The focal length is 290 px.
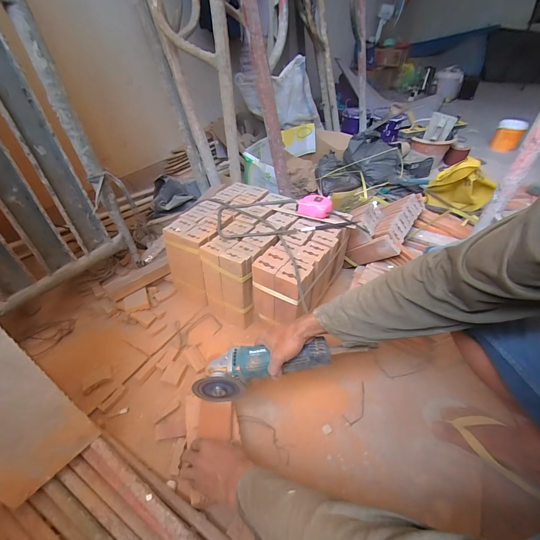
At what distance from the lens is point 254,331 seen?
2.571 feet

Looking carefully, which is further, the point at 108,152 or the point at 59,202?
the point at 108,152

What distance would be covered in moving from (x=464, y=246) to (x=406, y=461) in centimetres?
45.1

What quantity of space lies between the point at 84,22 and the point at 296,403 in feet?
4.21

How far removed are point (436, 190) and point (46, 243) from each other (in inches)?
52.65

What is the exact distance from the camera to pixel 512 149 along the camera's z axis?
6.326 ft

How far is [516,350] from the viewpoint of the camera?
42.2cm

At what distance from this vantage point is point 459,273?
14.14 inches

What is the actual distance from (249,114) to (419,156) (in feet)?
3.10

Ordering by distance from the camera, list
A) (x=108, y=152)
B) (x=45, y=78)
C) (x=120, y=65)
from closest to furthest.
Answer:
1. (x=45, y=78)
2. (x=120, y=65)
3. (x=108, y=152)

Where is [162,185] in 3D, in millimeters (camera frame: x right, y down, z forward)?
(-425, -336, 1140)

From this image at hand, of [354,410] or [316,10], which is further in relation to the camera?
[316,10]

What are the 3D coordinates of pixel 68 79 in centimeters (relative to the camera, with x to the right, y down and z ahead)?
(-76.5, -72.5, 109.4)

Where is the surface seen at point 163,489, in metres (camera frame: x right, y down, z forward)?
(-0.186, 0.384, 0.502)

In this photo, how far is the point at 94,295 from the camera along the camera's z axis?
0.88m

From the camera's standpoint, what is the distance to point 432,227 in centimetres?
96.5

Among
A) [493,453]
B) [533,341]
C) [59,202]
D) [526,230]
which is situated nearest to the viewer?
[526,230]

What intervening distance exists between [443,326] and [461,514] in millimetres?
361

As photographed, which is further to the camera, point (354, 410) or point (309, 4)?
point (309, 4)

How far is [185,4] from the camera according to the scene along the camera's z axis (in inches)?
36.27

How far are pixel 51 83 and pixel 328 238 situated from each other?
28.11 inches

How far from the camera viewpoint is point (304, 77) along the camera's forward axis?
1280mm

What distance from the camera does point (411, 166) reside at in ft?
4.85
